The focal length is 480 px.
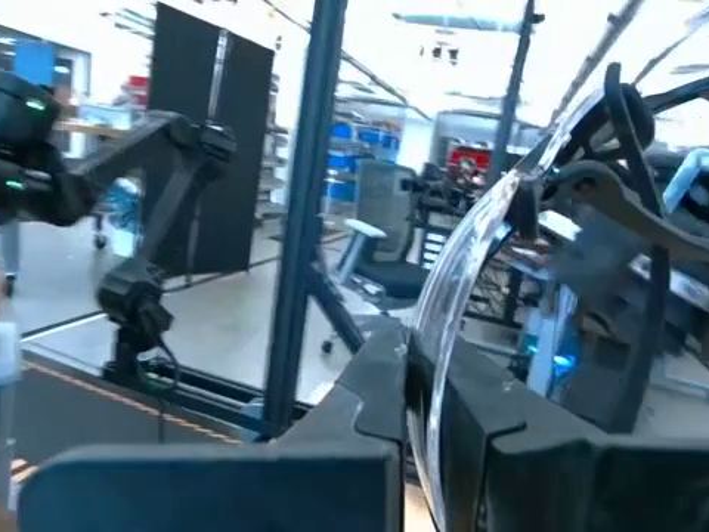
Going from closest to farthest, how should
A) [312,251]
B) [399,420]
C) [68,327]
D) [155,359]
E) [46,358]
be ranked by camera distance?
[399,420] < [312,251] < [155,359] < [46,358] < [68,327]

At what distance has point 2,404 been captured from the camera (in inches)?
31.98

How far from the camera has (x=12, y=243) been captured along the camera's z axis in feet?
8.947

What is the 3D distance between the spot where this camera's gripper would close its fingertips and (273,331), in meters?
0.503

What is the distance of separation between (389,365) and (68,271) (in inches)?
148.83

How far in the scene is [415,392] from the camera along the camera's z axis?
0.096 metres

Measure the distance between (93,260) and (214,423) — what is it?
344.3cm

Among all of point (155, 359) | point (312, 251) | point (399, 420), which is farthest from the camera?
point (155, 359)

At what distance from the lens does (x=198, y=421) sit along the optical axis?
2.125 feet

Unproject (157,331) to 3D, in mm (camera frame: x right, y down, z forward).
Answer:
(-286, 95, 695)

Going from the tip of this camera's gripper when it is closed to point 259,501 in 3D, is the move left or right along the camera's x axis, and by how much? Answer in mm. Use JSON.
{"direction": "left", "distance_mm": 19}

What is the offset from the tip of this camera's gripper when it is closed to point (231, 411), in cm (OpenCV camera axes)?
(-17.6, 17.6, 52.9)

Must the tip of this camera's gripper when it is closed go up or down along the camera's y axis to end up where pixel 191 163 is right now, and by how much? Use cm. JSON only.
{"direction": "up", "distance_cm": 16.9}

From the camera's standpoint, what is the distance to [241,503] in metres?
0.034

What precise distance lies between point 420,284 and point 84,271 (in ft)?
7.812

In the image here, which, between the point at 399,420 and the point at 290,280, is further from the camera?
the point at 290,280

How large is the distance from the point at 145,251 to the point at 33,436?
1367 millimetres

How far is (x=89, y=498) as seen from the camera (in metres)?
0.034

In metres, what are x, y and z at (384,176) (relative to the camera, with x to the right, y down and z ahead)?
(0.159, -0.466, 2.490)

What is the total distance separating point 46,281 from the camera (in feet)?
10.031

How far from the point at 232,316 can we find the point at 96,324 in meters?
0.775

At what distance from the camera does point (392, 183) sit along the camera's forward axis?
2.452 meters

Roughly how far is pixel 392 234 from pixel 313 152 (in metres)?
2.034

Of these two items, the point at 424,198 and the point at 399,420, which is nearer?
the point at 399,420

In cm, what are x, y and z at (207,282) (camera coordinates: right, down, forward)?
(-111.8, 12.9, 365.6)

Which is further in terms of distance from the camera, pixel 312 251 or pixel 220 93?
pixel 220 93

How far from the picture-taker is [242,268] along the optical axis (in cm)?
378.7
